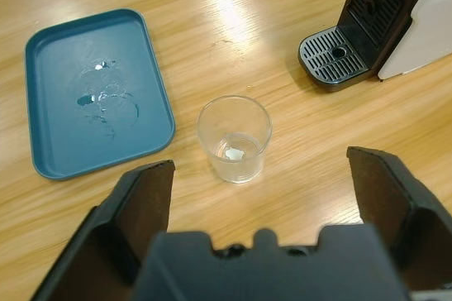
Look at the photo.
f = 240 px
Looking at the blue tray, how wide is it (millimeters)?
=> 171 mm.
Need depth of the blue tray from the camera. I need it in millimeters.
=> 322 mm.
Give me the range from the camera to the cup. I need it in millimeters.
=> 320 mm.
